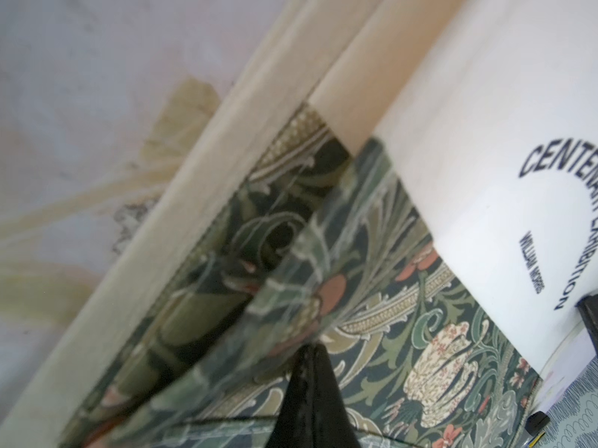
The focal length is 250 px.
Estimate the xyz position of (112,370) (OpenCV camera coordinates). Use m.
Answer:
(-0.050, 0.037, 0.072)

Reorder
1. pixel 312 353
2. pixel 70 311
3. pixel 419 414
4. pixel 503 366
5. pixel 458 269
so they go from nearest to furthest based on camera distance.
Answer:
pixel 70 311 < pixel 312 353 < pixel 458 269 < pixel 419 414 < pixel 503 366

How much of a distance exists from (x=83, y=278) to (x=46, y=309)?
0.44 inches

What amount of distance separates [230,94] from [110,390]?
0.264ft

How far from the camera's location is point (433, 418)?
0.543 feet

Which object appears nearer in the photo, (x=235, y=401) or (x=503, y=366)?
(x=235, y=401)

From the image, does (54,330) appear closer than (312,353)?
Yes

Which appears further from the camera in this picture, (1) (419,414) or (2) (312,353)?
(1) (419,414)

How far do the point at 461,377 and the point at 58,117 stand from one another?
0.715ft

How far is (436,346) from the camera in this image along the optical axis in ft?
0.440

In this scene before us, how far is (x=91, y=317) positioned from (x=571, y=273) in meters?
0.259

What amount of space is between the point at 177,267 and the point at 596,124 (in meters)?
0.157

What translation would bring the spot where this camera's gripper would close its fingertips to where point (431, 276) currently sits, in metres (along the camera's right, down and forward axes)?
(0.053, -0.027, 0.011)

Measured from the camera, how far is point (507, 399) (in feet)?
0.722

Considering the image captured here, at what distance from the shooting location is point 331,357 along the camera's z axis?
105 mm

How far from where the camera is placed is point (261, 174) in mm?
64

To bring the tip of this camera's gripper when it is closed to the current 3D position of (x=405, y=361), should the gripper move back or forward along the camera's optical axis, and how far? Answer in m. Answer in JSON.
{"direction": "forward", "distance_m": 0.031}

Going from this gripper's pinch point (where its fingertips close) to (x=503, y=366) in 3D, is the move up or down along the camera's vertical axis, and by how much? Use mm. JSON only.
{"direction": "down", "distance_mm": 53}

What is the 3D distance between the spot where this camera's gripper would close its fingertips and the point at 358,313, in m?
0.025

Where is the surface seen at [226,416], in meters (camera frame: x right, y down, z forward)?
(-0.026, 0.065, 0.094)

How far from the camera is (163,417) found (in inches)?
3.04

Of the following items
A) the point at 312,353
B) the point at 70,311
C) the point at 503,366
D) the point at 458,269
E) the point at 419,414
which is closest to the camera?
the point at 70,311

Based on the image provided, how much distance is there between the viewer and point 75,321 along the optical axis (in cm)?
6.7

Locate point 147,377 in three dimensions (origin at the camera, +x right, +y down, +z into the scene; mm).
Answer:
(-43, 41, 75)

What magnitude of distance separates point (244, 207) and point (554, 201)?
138mm

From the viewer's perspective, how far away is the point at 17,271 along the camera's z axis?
2.31 inches

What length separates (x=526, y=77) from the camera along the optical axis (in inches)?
2.53
